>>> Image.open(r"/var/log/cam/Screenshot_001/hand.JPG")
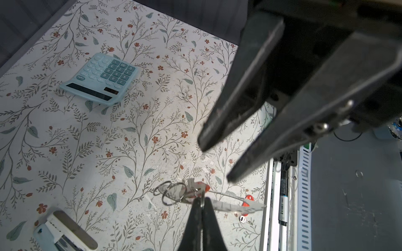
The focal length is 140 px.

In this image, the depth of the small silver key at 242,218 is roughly 34.3 cm.
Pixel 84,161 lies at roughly 31.6 cm from the camera.
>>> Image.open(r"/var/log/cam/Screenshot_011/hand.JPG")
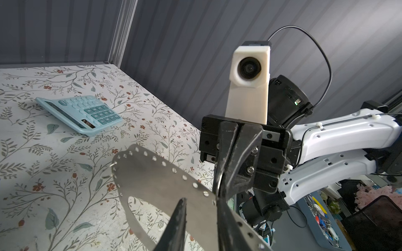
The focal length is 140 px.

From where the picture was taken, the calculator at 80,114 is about 34.7 cm away.
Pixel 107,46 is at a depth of 62.2 cm.
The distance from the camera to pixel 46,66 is 42.6 cm.
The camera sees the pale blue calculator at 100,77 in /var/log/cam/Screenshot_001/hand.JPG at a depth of 35.8 cm.
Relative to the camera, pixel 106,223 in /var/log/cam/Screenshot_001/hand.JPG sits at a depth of 29.0 cm.
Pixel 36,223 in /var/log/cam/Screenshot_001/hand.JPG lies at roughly 26.9 cm from the camera.
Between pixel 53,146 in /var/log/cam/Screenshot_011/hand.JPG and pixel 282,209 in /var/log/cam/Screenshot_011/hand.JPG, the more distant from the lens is pixel 282,209 in /var/log/cam/Screenshot_011/hand.JPG.
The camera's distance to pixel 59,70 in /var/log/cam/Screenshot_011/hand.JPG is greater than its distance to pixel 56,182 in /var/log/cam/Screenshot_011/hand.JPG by 18.7 cm.
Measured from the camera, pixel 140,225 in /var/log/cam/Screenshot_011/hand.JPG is 26.8 cm away.
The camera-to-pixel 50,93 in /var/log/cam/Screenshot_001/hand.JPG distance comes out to 34.7 cm.
